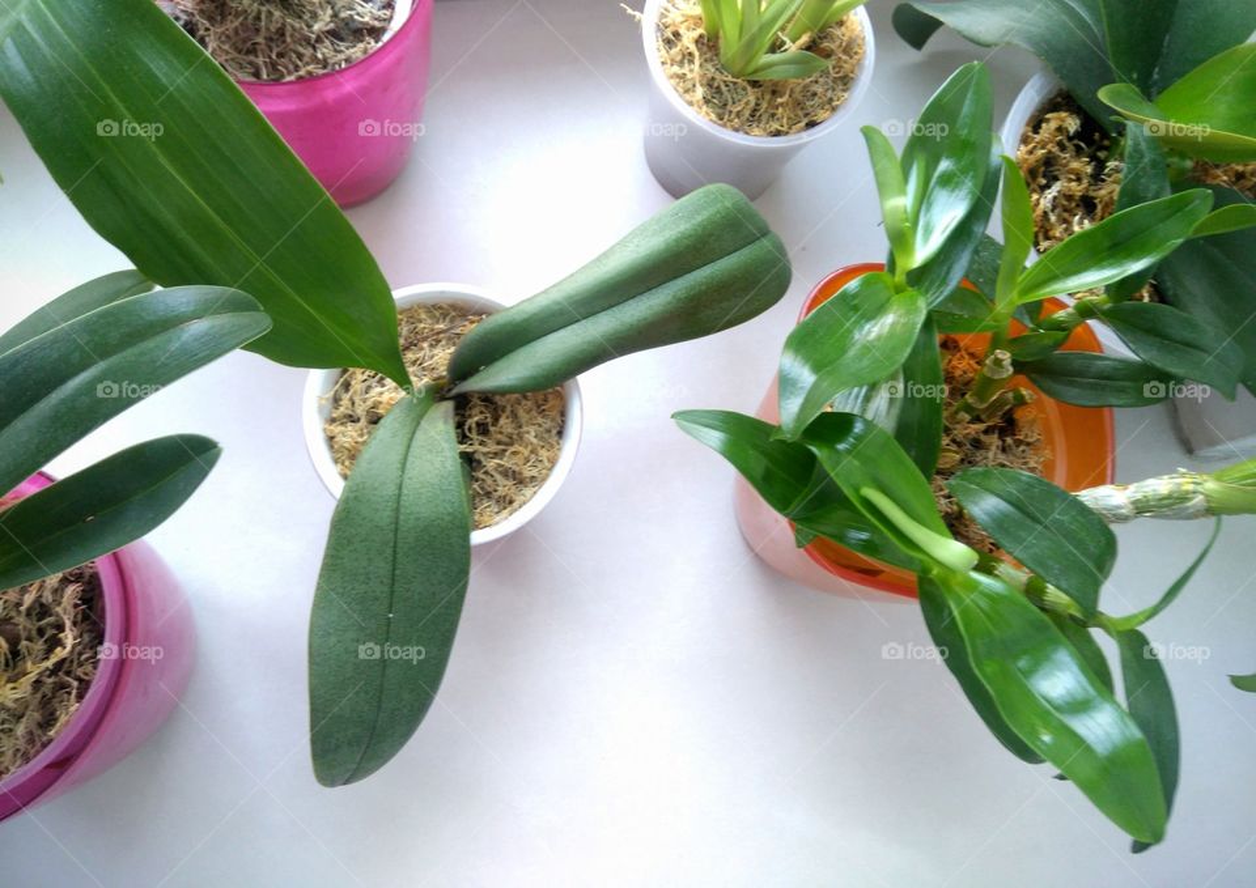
Where along the depth axis is the broad green leaf near (389,594), counting from the camera (cm)? Answer in a sentence.
Relative to the camera, the broad green leaf near (389,594) sits at a depth of 48.9 centimeters.

How much distance lies between the orange plastic pot near (858,572) and the broad green leaf near (389,594), point to point (cm)? Answer in a sentence.
Taking depth into account, the orange plastic pot near (858,572) and the broad green leaf near (389,594) are 19.8 centimeters apart.

Is the orange plastic pot near (858,572) more than 36 centimeters in width? Yes or no?
No.

I need to know which of the green plant cutting near (1029,515) and the orange plastic pot near (858,572) is farther from the camera. Answer in a sentence.
In terms of distance to the camera, between the green plant cutting near (1029,515) and the orange plastic pot near (858,572) the larger belongs to the orange plastic pot.

Tell me the actual length of the broad green leaf near (389,594). (in cm) Answer in a sentence.
At full length, the broad green leaf near (389,594) measures close to 14.2 centimeters.

In this image, is the white ceramic pot near (471,302) narrower than 5 centimeters? Yes or no?
No.

is the green plant cutting near (1029,515) thinner than 40 centimeters across
Yes or no?
Yes.

